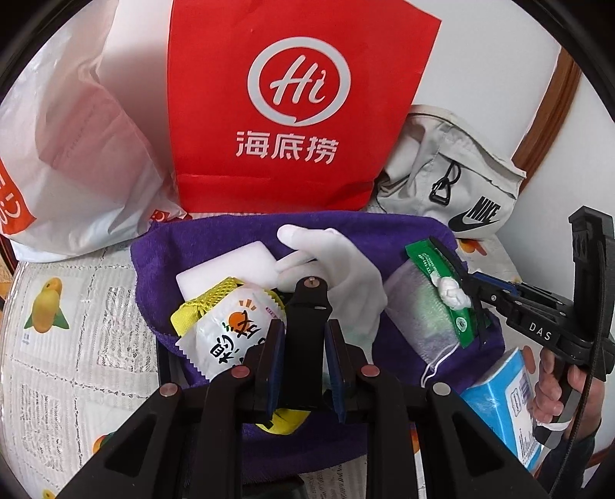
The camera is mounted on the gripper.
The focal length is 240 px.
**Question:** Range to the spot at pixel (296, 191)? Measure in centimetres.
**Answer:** 24 centimetres

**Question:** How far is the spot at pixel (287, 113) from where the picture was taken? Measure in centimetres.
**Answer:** 17 centimetres

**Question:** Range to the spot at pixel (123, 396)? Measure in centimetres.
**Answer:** 12 centimetres

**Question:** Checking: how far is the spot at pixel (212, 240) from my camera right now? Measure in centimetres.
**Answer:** 20 centimetres

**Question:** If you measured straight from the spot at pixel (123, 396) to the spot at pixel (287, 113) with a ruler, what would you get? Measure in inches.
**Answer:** 11 inches

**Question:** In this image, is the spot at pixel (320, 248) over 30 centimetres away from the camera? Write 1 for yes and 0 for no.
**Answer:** 0

